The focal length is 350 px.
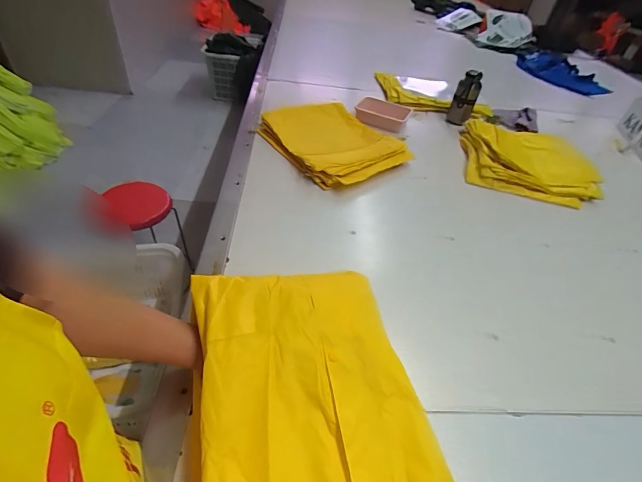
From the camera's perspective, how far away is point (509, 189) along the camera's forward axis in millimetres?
946

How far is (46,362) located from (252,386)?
7.84 inches

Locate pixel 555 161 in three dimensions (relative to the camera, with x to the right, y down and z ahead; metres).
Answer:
(0.724, -0.245, 1.069)

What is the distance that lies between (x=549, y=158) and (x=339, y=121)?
0.669 meters

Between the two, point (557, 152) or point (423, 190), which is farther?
point (557, 152)

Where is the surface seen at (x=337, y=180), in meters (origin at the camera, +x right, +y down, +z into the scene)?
(0.038, -0.142, 0.818)

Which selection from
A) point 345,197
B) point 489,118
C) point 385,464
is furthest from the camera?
point 489,118

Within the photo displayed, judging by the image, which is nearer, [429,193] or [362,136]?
[429,193]

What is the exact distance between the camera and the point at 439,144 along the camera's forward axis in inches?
43.06

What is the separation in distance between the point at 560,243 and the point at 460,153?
377 millimetres

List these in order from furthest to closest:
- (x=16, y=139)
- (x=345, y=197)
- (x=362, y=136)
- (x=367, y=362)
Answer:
(x=16, y=139) > (x=362, y=136) > (x=345, y=197) > (x=367, y=362)

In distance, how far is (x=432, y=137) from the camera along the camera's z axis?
3.744ft

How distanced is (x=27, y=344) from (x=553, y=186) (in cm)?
113.8

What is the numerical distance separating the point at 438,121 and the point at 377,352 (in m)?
1.073

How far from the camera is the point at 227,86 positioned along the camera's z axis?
2564mm

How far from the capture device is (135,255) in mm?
1230

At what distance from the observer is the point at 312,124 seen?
103.7 centimetres

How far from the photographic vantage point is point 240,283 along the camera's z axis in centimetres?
46.8

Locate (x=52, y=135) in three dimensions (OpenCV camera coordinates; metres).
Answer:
(-1.576, -0.620, 2.038)

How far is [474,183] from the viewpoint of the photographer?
3.129ft

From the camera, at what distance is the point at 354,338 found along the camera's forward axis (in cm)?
43.9

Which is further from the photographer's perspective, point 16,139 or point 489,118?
point 16,139

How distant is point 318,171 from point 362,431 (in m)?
0.598
